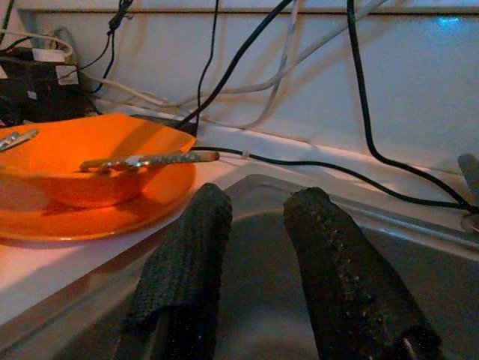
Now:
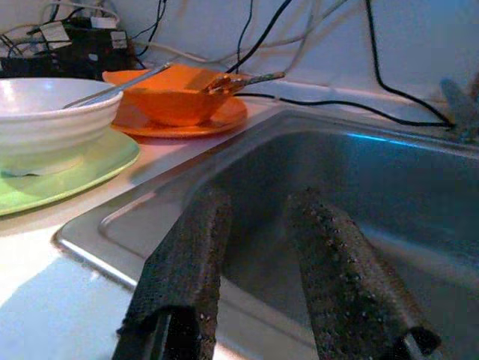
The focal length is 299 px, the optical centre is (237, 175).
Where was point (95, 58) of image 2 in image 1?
[34, 97]
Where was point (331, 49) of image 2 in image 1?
[310, 99]
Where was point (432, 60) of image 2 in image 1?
[441, 122]
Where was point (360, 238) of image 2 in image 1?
on the gripper
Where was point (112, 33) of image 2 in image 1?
[57, 67]
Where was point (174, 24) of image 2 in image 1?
[129, 59]
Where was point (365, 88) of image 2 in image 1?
[354, 150]
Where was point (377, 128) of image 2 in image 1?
[369, 209]
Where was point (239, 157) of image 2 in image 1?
hidden
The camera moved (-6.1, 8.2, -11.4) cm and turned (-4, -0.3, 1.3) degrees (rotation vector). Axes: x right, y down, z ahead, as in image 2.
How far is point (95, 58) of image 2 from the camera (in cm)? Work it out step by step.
Same point in image 1: (34, 97)
Lens distortion: small
Without the rotation = (34, 97) rotated by (4, 0.3, -1.3) degrees = (30, 79)
Shift in x = 30 - 95 = -65 px
Pixels from centre = 30 - 237 = -207 px
Depth = (focal length · move right - pixels from centre · move ahead) / shift = (299 · (-6.1) - (-207) · (-11.4)) / (-65) = (-1823.9 - 2359.8) / (-65) = -4183.7 / (-65) = 64.4 cm
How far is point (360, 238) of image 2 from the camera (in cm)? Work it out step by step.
Same point in image 1: it moves with the camera, so can't triangulate
Depth by eye ≈ 7.2 cm
